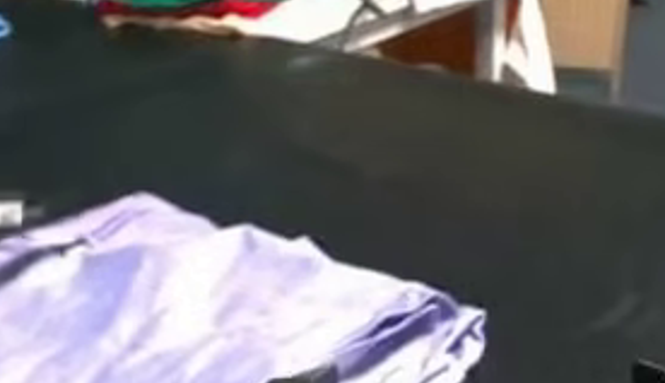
1. From where the camera stands, is pixel 78,6 or pixel 625,78 closer?
pixel 78,6
2. Can you tell how far the shirt at pixel 136,340 is from the camera? No need to be exact.
approx. 0.37 m
3. Pick the nearer of pixel 30,162 and pixel 208,246.
pixel 208,246
4. Is pixel 287,246 nearer the camera than pixel 526,44, or is it the reverse?
pixel 287,246
5. How far does the camera sit from pixel 458,292? No need to be exact.
approx. 0.44 m
6. Estimate the distance that separates the shirt at pixel 136,340 and pixel 526,44. No need to be exact.
approx. 1.11 m
7. Pixel 30,162 from pixel 625,78, distance? No need to be exact.
approx. 2.69 m
